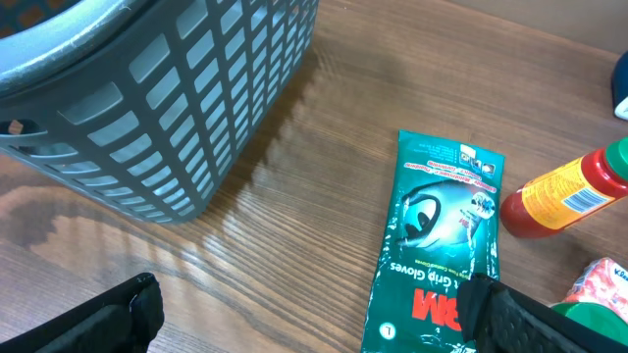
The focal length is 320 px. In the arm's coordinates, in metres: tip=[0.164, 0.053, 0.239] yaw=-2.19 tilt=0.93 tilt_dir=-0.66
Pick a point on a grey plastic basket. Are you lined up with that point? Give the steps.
Grey plastic basket: at (133, 112)
Spot straight below the gripper: (297, 325)
Error right in the picture ≈ -0.093 m
Error up in the picture ≈ 0.093 m
Picture right, in the arm's axes = (cos(yaw), sin(yaw)) = (cos(-2.19), sin(-2.19)) = (-0.580, -0.814)
Picture up, in the arm's axes = (-sin(yaw), cos(yaw)) = (0.814, -0.580)
Move = error right * picture right + error up * picture up = -0.093 * (-0.580, -0.814) + 0.093 * (0.814, -0.580) = (0.130, 0.022) m
Target = tip + move = (0.164, 0.053) + (0.130, 0.022) = (0.294, 0.075) m
Length of the move = sqrt(0.130^2 + 0.022^2) = 0.132 m
Lined up (within 0.02 m)? 0.132 >= 0.02, so no
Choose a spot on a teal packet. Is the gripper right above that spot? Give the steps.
Teal packet: at (439, 244)
Spot straight below the gripper: (297, 325)
Error right in the picture ≈ 0.155 m
Error up in the picture ≈ 0.084 m
Picture right, in the arm's axes = (cos(yaw), sin(yaw)) = (cos(-2.19), sin(-2.19)) = (-0.580, -0.814)
Picture up, in the arm's axes = (-sin(yaw), cos(yaw)) = (0.814, -0.580)
Move = error right * picture right + error up * picture up = 0.155 * (-0.580, -0.814) + 0.084 * (0.814, -0.580) = (-0.022, -0.175) m
Target = tip + move = (0.164, 0.053) + (-0.022, -0.175) = (0.142, -0.122) m
Length of the move = sqrt((-0.022)^2 + (-0.175)^2) = 0.176 m
Lined up (within 0.02 m)? 0.176 >= 0.02, so no
